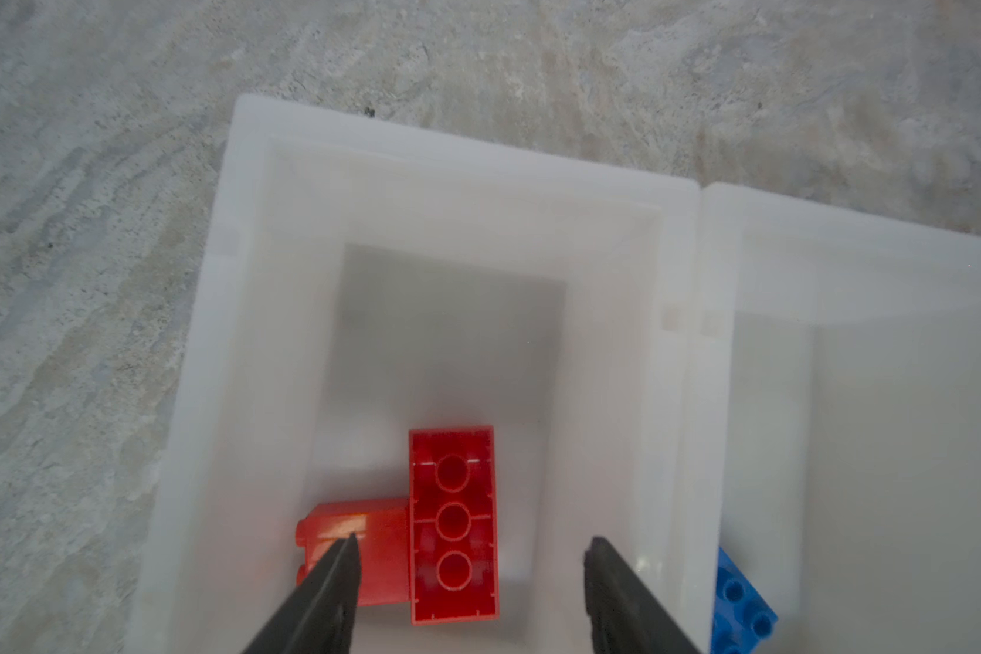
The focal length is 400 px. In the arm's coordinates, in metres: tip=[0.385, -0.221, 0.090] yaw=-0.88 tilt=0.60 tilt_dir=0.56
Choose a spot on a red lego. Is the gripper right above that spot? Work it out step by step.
Red lego: pixel (454, 575)
Spot straight below the gripper: (461, 493)
Gap right in the picture ~ -0.002 m
Gap up in the picture ~ -0.027 m
Picture right, in the arm's axes = (cos(yaw), sin(yaw)) = (cos(-0.88), sin(-0.88)) = (0.637, -0.771)
Picture up, in the arm's axes = (-sin(yaw), cos(yaw)) = (0.771, 0.637)
Move = gap right * picture right + gap up * picture up = -0.002 * (0.637, -0.771) + (-0.027) * (0.771, 0.637) = (-0.022, -0.016) m
New position = tip + move = (0.385, -0.221) + (-0.022, -0.016) = (0.363, -0.237) m
Length of the move = sqrt((-0.022)**2 + (-0.016)**2) = 0.027 m
Lined up (within 0.02 m)? 0.027 >= 0.02, so no
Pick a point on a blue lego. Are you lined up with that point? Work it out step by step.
Blue lego: pixel (744, 623)
Spot straight below the gripper: (461, 493)
Gap right in the picture ~ 0.106 m
Gap up in the picture ~ -0.047 m
Picture right, in the arm's axes = (cos(yaw), sin(yaw)) = (cos(-0.88), sin(-0.88)) = (0.637, -0.771)
Picture up, in the arm's axes = (-sin(yaw), cos(yaw)) = (0.771, 0.637)
Move = gap right * picture right + gap up * picture up = 0.106 * (0.637, -0.771) + (-0.047) * (0.771, 0.637) = (0.031, -0.112) m
New position = tip + move = (0.385, -0.221) + (0.031, -0.112) = (0.416, -0.333) m
Length of the move = sqrt(0.031**2 + (-0.112)**2) = 0.116 m
Lined up (within 0.02 m)? 0.116 >= 0.02, so no
